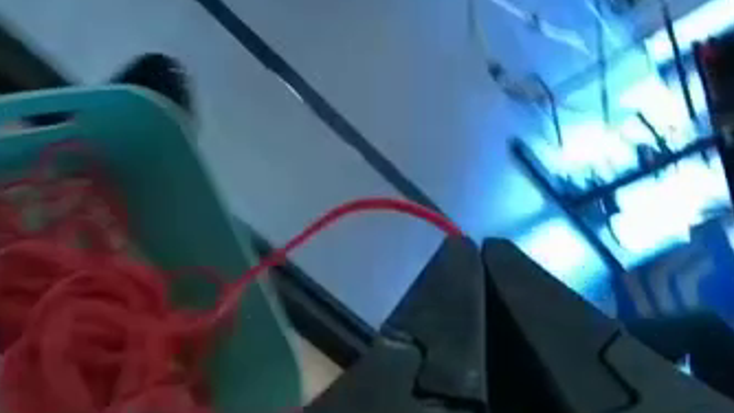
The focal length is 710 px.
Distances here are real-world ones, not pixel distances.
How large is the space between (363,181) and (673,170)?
1.245m

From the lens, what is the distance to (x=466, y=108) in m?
2.503

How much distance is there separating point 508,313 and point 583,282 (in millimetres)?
2643

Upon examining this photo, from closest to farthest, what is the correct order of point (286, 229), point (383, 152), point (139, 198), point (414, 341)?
point (414, 341) → point (139, 198) → point (286, 229) → point (383, 152)

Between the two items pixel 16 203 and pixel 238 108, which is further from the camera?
pixel 238 108

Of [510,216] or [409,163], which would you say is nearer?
[409,163]

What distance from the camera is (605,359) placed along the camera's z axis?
70mm

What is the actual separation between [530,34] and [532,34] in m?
0.030

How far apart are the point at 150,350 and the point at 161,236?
0.199 ft

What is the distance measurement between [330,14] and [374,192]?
576mm

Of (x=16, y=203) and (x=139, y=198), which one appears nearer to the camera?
(x=16, y=203)

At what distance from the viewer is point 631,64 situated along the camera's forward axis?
3844 millimetres

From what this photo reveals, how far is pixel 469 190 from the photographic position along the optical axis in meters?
2.293

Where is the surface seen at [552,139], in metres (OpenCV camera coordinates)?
(0.770, -0.278, 2.919)

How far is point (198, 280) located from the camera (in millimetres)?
316

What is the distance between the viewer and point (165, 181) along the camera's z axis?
320mm

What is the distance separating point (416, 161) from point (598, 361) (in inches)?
81.70

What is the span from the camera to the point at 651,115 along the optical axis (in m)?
3.672

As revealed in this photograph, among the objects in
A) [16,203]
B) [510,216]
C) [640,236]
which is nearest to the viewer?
[16,203]

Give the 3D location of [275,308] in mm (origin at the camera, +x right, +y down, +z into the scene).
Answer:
(-39, 44, 314)

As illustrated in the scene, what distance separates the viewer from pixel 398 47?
2329 millimetres

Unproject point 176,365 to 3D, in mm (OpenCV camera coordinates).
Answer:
(-75, 63, 292)

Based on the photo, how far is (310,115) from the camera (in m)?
1.873
